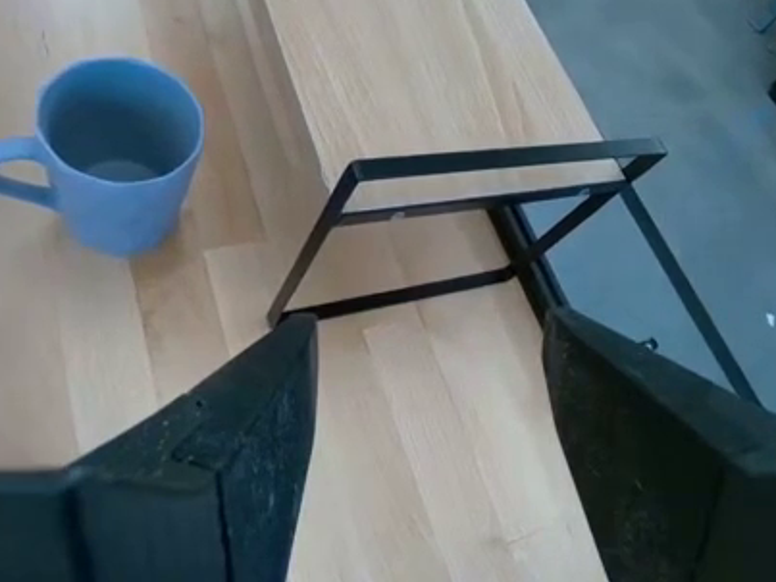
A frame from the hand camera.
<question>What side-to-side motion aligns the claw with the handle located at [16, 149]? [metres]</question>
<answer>Left 0.194 metres.</answer>
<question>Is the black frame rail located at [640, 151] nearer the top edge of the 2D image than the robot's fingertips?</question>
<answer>Yep.</answer>
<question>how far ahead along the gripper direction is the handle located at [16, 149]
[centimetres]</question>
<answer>22.3 centimetres.</answer>
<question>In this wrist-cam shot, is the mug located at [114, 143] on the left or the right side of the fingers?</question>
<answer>Left.</answer>
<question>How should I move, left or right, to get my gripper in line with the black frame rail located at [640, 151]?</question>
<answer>Right.</answer>
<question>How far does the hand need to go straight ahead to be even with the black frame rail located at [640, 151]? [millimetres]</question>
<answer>258 millimetres.</answer>
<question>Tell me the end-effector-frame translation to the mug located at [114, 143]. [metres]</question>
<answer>Left 0.176 metres, then down 0.028 metres, then forward 0.305 metres.</answer>
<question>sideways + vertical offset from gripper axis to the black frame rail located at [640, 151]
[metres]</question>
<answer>Right 0.144 metres, then down 0.023 metres.</answer>
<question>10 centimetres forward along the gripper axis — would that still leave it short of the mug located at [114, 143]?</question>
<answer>Yep.</answer>
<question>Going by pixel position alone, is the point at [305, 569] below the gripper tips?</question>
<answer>Yep.</answer>
